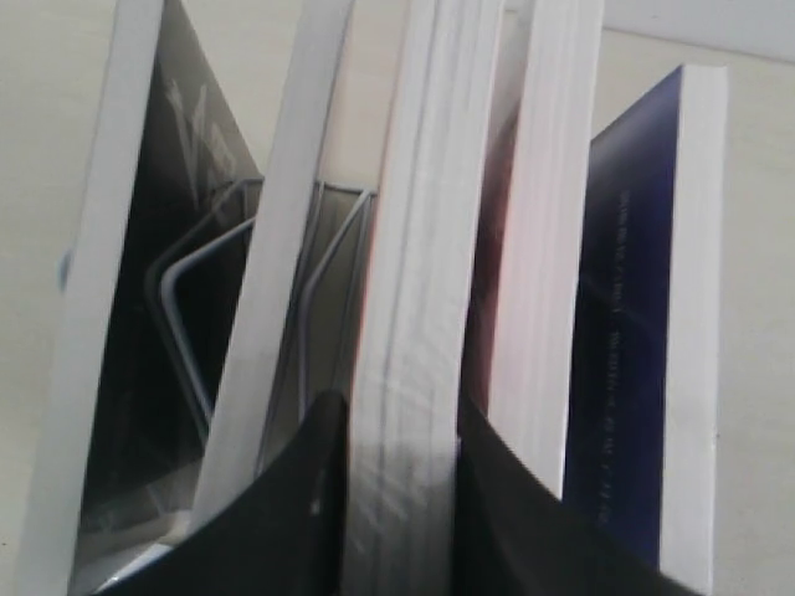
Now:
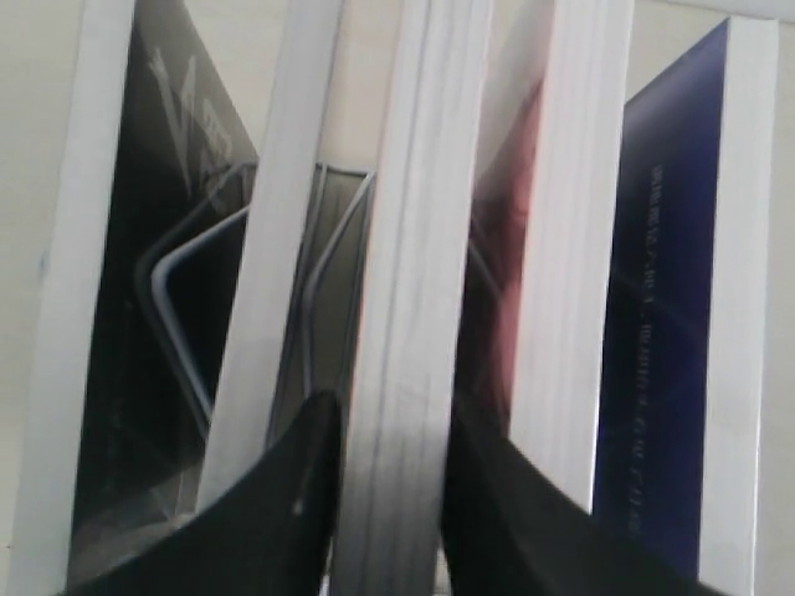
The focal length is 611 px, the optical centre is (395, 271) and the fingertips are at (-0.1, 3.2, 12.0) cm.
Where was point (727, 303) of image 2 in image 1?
[683, 312]
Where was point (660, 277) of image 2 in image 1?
[627, 289]
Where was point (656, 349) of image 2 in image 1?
[624, 354]
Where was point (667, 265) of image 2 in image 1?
[634, 278]
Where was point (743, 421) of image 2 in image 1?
[699, 419]
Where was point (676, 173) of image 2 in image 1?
[640, 197]
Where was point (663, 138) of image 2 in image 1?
[630, 166]
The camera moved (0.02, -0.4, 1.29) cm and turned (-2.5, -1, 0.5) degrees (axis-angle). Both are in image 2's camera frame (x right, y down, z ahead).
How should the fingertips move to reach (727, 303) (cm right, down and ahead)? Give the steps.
In image 1: (683, 312)
Lens distortion: small
Without the rotation = (683, 312) rotated by (2.5, 1, -0.5) degrees = (696, 283)
Disparity in x = 696 - 727 = -31 px
Pixels from centre = 696 - 395 = 301 px
Depth = (focal length * move right - pixels from centre * move ahead) / disparity = (611 * 0.02 - 301 * 1.29) / (-31) = (12.22 - 388.29) / (-31) = -376.07 / (-31) = 12.1 cm
Right of the camera = (x - centre x) * depth / focal length = (727 - 395) * 12.1 / 611 = 6.6 cm
Down from the camera = (y - centre y) * depth / focal length = (303 - 271) * 12.1 / 611 = 0.6 cm
From the fingertips = (right, down, depth) - fingertips = (6.6, 0.6, 12.1) - (-0.1, 3.2, 12.0) = (6.7, -2.6, 0.1) cm
Is that point where the fingertips would close? no
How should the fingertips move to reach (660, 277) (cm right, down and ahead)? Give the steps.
In image 1: (627, 289)
Lens distortion: small
Without the rotation = (627, 289) rotated by (2.5, 1, -0.5) degrees = (639, 260)
Disparity in x = 639 - 660 = -21 px
Pixels from centre = 639 - 395 = 244 px
Depth = (focal length * move right - pixels from centre * move ahead) / disparity = (611 * 0.02 - 244 * 1.29) / (-21) = (12.22 - 314.76) / (-21) = -302.54 / (-21) = 14.4 cm
Right of the camera = (x - centre x) * depth / focal length = (660 - 395) * 14.4 / 611 = 6.2 cm
Down from the camera = (y - centre y) * depth / focal length = (277 - 271) * 14.4 / 611 = 0.1 cm
From the fingertips = (right, down, depth) - fingertips = (6.2, 0.1, 14.4) - (-0.1, 3.2, 12.0) = (6.3, -3.1, 2.4) cm
Is that point where the fingertips would close? no
